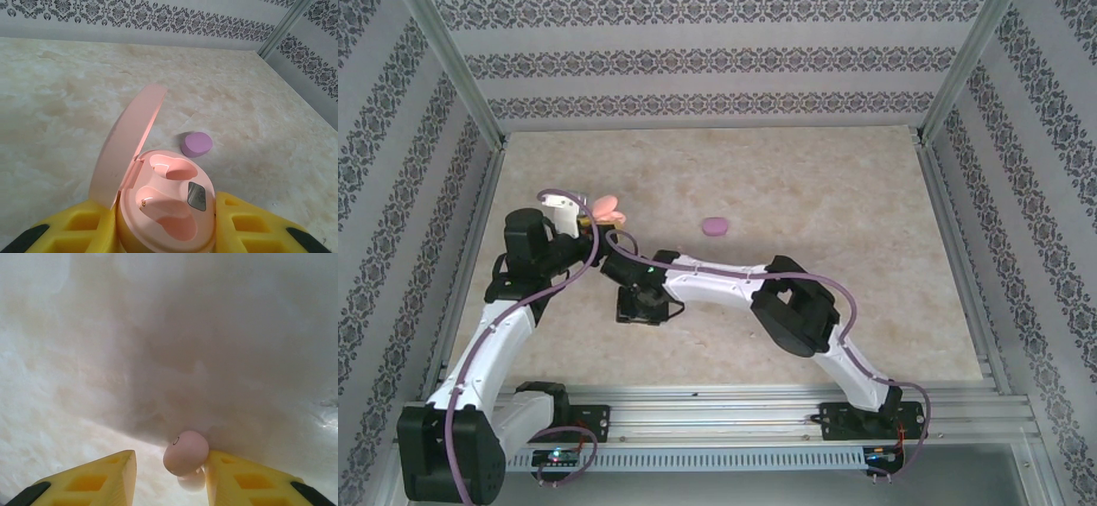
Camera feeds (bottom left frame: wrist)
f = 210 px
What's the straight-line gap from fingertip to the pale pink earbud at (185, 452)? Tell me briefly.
The pale pink earbud at (185, 452) sits 0.5 inches from the gripper's fingertips.
